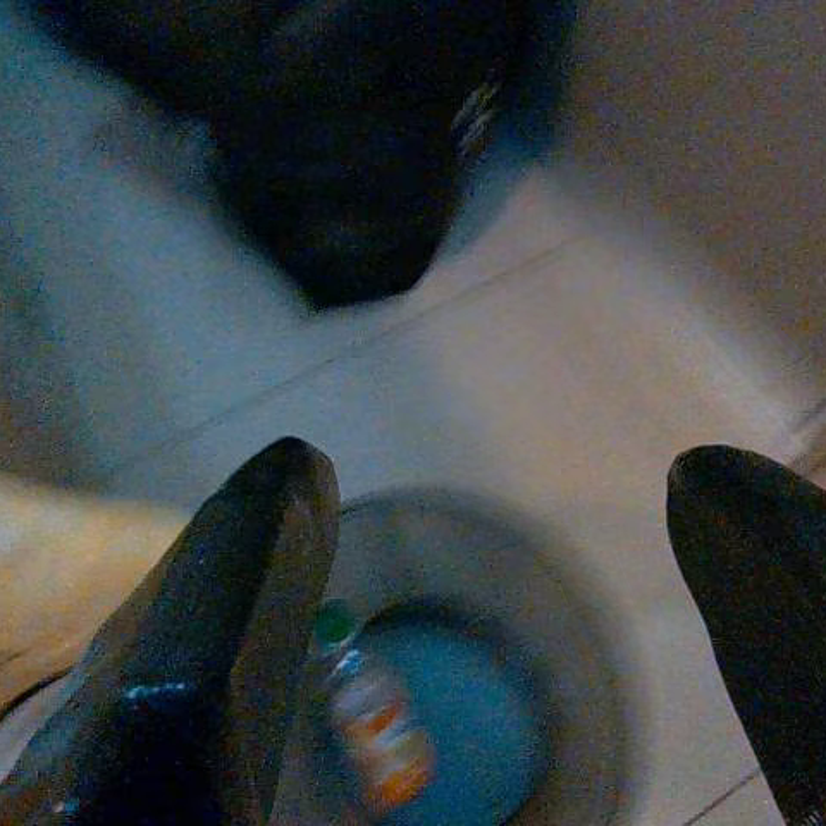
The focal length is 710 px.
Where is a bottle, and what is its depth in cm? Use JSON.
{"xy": [388, 749], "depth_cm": 54.0}
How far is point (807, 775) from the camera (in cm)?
7.0
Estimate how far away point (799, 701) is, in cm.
7.0
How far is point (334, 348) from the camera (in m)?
0.862
